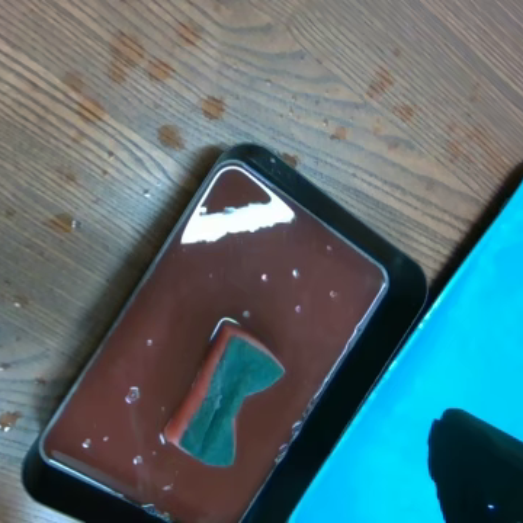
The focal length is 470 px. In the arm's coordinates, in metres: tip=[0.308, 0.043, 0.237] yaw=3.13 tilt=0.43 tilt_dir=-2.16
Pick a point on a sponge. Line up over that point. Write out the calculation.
Sponge: at (241, 369)
Spot straight below the gripper: (118, 276)
Error right in the picture ≈ 0.088 m
Error up in the picture ≈ -0.069 m
Picture right, in the arm's axes = (cos(yaw), sin(yaw)) = (cos(3.13), sin(3.13)) = (-1.000, 0.012)
Picture up, in the arm's axes = (-sin(yaw), cos(yaw)) = (-0.012, -1.000)
Move = error right × picture right + error up × picture up = 0.088 × (-1.000, 0.012) + (-0.069) × (-0.012, -1.000) = (-0.087, 0.070) m
Goal = tip + move = (0.308, 0.043) + (-0.087, 0.070) = (0.221, 0.113) m
Distance to move = √((-0.087)² + 0.070²) = 0.112 m
Lined up before moving (within 0.02 m)? 0.112 ≥ 0.02, so no
